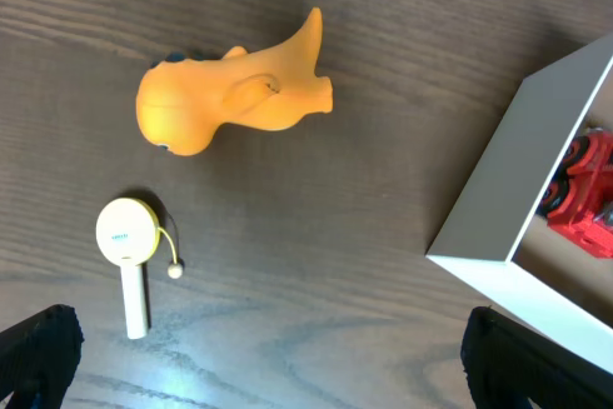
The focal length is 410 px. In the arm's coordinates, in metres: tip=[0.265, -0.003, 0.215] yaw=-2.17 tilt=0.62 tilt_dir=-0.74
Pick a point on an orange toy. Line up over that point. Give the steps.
Orange toy: pixel (258, 89)
Going straight down, the gripper lands at: (235, 271)
Error right in the picture: about 0.010 m
Error up in the picture: about 0.118 m
Picture right, in the arm's axes = (cos(yaw), sin(yaw)) = (cos(-2.17), sin(-2.17)) = (-0.564, -0.826)
Picture up, in the arm's axes = (-sin(yaw), cos(yaw)) = (0.826, -0.564)
Move = error right * picture right + error up * picture up = 0.010 * (-0.564, -0.826) + 0.118 * (0.826, -0.564) = (0.092, -0.075) m
New position = tip + move = (0.265, -0.003) + (0.092, -0.075) = (0.357, -0.078) m
Length of the move = sqrt(0.092^2 + (-0.075)^2) = 0.119 m
Lined up to begin with (within 0.02 m)? 0.119 >= 0.02, so no
